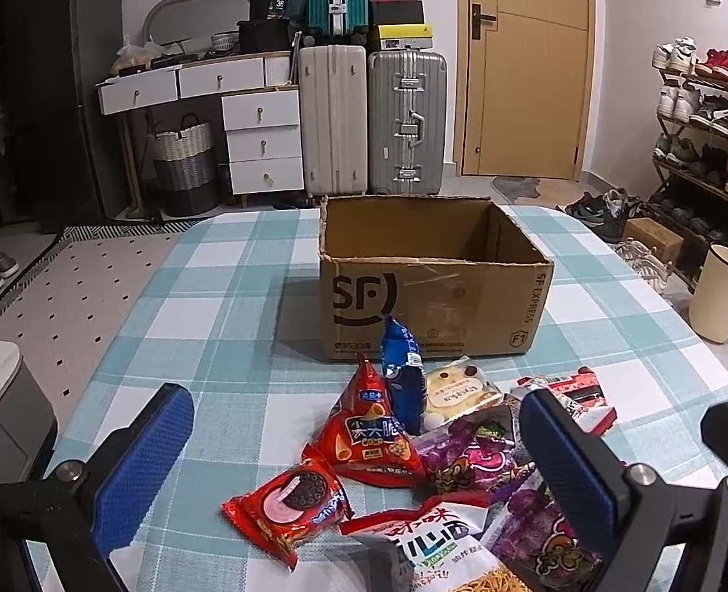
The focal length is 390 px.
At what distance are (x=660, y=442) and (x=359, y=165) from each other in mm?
1661

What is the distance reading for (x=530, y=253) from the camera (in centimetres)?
33.7

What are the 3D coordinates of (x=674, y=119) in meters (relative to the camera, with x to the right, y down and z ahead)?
(1.340, -0.727, 1.157)

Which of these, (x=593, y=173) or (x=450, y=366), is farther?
(x=593, y=173)

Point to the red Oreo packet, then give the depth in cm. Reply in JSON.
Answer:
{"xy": [289, 504], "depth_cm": 21.3}

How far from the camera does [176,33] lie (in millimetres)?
1572

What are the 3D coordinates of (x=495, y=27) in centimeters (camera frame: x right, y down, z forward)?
(77.1, -152.8, 178.4)

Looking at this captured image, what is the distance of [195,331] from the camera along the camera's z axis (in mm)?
393

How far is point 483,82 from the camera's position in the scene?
197.8cm

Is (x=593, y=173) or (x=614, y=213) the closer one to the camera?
(x=614, y=213)

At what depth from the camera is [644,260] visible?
1.206m

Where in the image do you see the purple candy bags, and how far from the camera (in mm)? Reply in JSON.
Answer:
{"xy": [467, 455], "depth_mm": 222}

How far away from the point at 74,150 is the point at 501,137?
2.410 meters

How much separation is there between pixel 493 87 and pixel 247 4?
1.466 m

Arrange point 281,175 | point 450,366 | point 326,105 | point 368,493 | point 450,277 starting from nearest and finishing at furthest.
1. point 368,493
2. point 450,277
3. point 450,366
4. point 326,105
5. point 281,175

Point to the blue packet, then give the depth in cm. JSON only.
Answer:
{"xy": [402, 379], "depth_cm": 26.3}

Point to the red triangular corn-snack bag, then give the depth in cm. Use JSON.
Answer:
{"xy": [365, 437], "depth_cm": 24.9}

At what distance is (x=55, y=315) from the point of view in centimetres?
110.2

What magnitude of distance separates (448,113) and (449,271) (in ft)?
6.889

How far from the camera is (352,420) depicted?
252 mm

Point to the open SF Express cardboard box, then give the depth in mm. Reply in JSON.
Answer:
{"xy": [428, 296], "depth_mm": 317}

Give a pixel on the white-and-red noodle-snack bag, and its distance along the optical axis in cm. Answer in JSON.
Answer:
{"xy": [442, 570], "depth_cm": 15.9}

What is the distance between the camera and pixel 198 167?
5.553 feet
